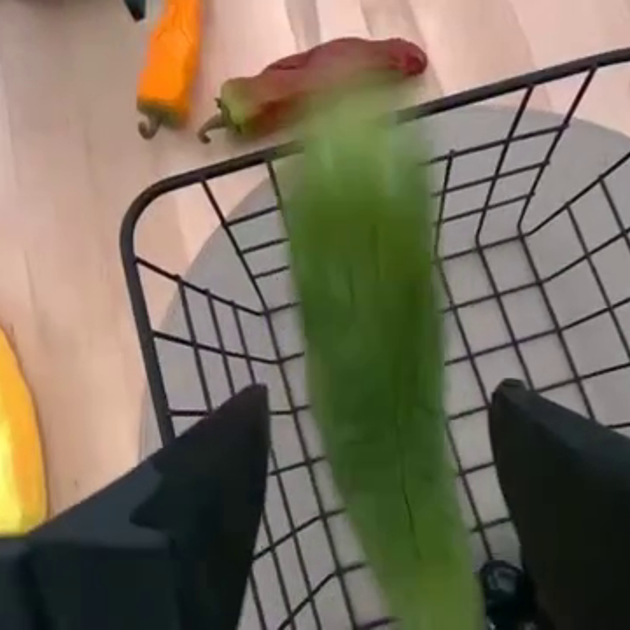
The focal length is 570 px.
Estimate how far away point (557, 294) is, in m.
0.31
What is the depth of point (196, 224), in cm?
33.5
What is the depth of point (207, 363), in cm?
31.6
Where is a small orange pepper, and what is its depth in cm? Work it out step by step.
Location: (174, 63)
Edge pixels: (145, 63), (196, 74)
Apparent size = √((196 - 145)² + (74 - 63)²) = 52 px
Real size ≈ 2.9 cm
Distance = focal length · real size / apparent size = 570 · 2.9 / 52 = 31.8 cm
